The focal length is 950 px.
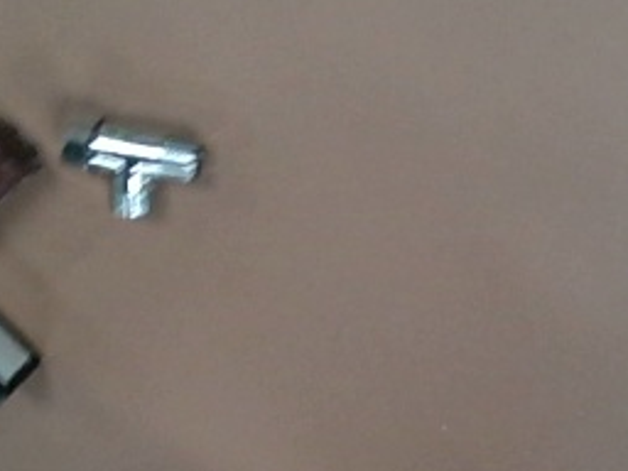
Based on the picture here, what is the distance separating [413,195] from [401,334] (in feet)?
0.22

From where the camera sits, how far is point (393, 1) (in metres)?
0.39

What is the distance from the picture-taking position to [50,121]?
0.44m

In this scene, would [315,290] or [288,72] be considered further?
[315,290]

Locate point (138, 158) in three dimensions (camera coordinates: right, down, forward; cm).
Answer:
(-7.5, -3.2, 41.8)

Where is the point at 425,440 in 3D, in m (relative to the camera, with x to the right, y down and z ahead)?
(0.055, 0.100, 0.457)

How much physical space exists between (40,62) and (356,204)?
150 millimetres

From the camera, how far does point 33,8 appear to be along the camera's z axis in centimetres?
42.3

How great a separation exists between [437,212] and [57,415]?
0.743ft

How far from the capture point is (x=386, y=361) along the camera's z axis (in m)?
0.45

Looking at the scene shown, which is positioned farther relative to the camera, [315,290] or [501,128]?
[315,290]

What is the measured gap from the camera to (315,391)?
0.46 meters

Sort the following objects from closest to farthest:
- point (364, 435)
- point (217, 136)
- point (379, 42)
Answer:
1. point (379, 42)
2. point (217, 136)
3. point (364, 435)

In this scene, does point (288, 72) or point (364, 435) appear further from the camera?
point (364, 435)

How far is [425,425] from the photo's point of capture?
454mm

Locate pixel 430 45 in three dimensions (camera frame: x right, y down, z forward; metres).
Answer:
(0.047, -0.075, 0.397)

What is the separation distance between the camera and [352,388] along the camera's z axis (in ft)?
1.49

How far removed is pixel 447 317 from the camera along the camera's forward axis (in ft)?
1.42

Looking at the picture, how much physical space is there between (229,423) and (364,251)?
117 millimetres

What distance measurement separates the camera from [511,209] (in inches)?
16.22

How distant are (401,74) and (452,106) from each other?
0.98 inches

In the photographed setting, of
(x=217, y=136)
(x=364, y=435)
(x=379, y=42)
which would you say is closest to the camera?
(x=379, y=42)

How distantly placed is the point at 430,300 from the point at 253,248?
0.275 ft
